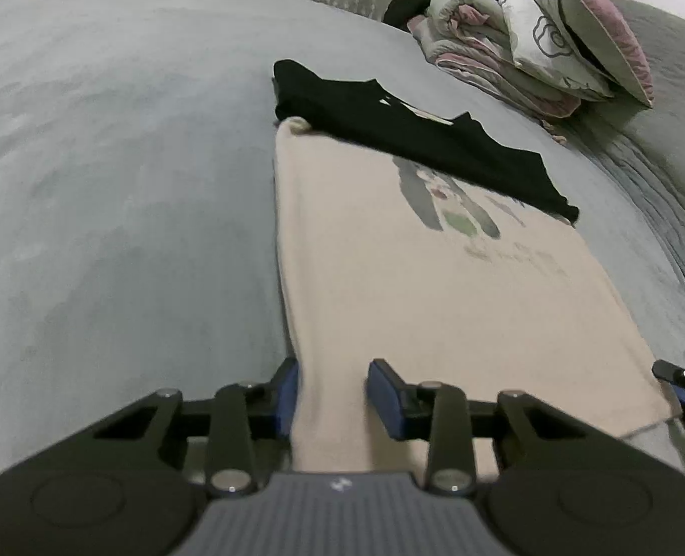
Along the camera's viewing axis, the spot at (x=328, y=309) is 18.5 centimeters out.
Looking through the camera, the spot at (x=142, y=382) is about 13.1 centimeters away.
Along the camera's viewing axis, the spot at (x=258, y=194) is 23.4 centimeters out.
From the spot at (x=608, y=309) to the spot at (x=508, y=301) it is 16.8 centimeters.
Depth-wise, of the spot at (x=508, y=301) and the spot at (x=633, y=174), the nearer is the spot at (x=508, y=301).
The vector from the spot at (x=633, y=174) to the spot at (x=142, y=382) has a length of 109.8 centimeters.
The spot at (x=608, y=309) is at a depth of 31.4 centimeters.
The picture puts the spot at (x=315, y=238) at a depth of 21.7 centimeters.
